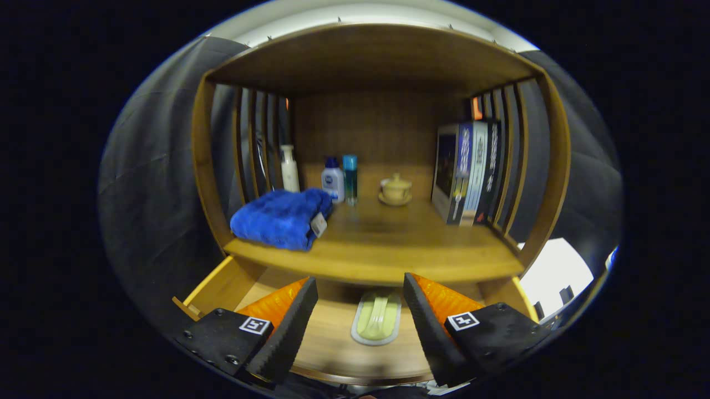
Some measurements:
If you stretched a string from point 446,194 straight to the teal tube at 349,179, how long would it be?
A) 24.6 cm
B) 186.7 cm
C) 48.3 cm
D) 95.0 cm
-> A)
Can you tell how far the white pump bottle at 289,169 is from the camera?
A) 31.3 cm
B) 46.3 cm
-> B)
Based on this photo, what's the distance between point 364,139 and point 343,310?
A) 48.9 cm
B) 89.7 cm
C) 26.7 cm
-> A)
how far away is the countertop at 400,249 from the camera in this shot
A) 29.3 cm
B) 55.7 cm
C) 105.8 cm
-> A)
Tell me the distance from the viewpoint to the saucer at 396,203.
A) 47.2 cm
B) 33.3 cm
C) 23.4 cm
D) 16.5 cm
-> A)
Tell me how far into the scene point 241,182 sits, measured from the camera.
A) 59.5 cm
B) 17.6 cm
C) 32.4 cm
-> C)
